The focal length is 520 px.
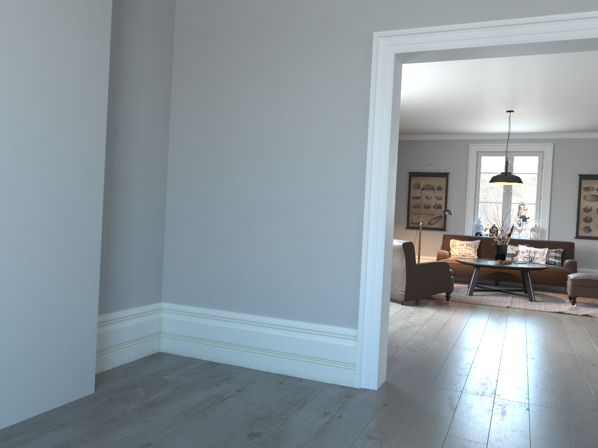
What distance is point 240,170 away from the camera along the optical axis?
3.59 meters

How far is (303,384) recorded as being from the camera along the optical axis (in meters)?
3.23

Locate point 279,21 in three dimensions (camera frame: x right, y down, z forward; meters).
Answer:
(-0.13, -1.34, 3.48)

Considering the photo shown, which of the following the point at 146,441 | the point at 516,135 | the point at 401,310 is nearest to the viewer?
the point at 146,441

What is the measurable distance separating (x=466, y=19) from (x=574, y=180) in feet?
24.0

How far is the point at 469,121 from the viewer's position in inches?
337

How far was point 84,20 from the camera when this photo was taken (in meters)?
2.70

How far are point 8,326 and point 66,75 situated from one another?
126cm

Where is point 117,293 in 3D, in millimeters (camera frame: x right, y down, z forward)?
(-1200, 483, 3417)

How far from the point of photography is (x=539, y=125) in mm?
8600

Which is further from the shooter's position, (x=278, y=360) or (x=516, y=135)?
(x=516, y=135)

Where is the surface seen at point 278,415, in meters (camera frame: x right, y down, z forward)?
(-0.11, 1.02, 2.71)

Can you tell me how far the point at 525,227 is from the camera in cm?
952

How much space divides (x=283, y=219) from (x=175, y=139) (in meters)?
1.06

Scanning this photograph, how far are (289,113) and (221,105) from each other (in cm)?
53

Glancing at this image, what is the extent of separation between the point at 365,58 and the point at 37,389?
8.57ft

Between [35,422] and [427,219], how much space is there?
8.62m

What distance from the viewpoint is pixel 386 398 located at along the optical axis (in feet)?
10.0

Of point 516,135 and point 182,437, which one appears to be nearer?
point 182,437

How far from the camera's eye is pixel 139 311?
360cm

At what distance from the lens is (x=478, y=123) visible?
871cm

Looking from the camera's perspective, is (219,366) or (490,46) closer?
(490,46)

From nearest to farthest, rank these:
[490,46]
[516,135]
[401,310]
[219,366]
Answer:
1. [490,46]
2. [219,366]
3. [401,310]
4. [516,135]
